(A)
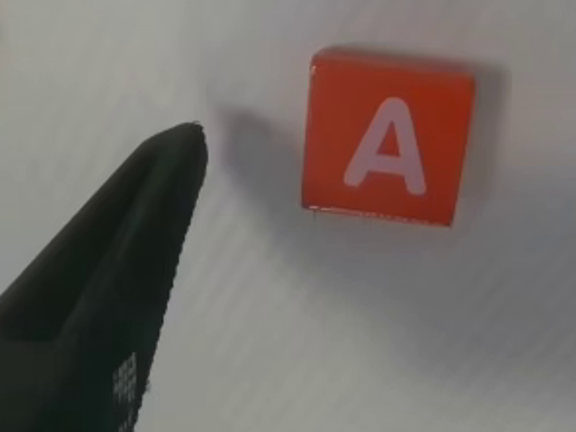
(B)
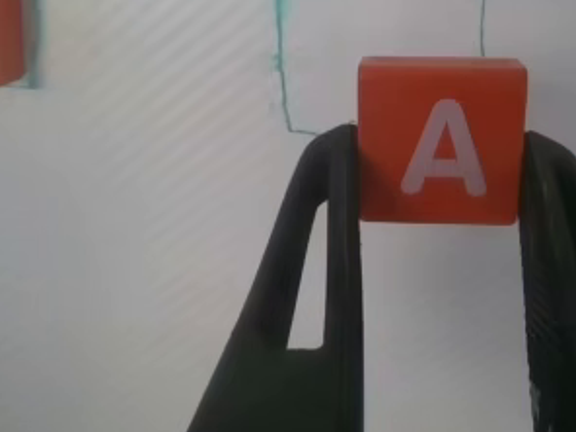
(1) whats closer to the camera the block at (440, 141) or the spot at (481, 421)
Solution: The block at (440, 141), it seems.
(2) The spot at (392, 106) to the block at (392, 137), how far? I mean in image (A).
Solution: 0.006 m or so.
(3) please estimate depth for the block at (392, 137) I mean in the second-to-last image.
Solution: Estimated at 0.113 m.
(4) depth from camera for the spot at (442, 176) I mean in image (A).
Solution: The spot at (442, 176) sits about 0.114 m away.
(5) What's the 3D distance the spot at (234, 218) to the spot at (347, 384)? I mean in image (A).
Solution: The distance is about 0.049 m.
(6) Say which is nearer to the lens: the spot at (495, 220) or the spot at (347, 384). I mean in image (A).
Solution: Looks like the spot at (495, 220).
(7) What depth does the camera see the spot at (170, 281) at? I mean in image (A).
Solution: About 0.115 m from the camera.
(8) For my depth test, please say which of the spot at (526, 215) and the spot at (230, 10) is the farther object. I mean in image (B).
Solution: The spot at (230, 10), by depth.
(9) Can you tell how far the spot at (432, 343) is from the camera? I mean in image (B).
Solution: It's 0.212 m away.
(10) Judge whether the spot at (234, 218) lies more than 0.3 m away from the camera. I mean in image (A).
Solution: no
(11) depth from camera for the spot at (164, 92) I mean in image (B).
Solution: Roughly 0.190 m.
